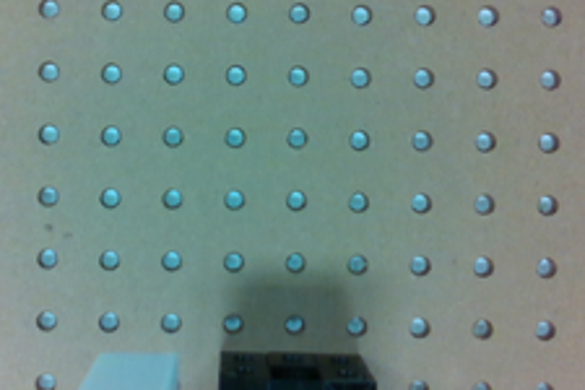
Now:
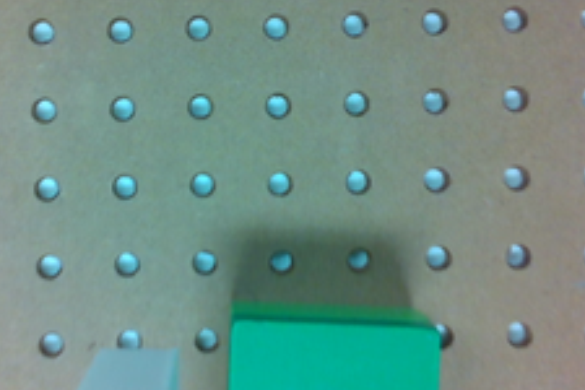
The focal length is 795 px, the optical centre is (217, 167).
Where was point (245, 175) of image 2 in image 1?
out of view
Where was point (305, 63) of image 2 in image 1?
out of view
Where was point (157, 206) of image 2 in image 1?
out of view
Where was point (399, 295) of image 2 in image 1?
out of view
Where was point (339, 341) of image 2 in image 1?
out of view
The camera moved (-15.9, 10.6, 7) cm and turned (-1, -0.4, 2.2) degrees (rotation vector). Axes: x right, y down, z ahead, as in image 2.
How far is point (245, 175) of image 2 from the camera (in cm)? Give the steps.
Match in image 1: out of view, so can't triangulate
Depth ≈ 25.8 cm
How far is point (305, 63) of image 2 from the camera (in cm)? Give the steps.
Match in image 1: out of view, so can't triangulate
Depth ≈ 25.7 cm
